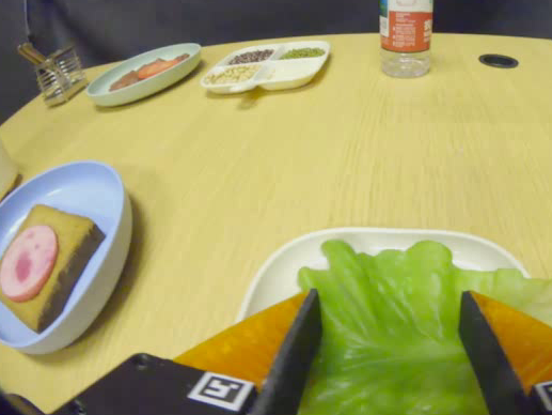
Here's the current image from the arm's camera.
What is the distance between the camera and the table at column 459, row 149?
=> 9.2 inches
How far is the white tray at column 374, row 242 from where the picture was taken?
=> 6.9 inches
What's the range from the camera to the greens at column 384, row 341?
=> 5.2 inches
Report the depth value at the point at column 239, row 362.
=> 4.0 inches
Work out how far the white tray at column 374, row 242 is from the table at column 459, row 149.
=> 5.1 inches
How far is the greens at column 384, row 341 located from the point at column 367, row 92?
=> 11.9 inches
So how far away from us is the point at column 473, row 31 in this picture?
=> 21.8 inches
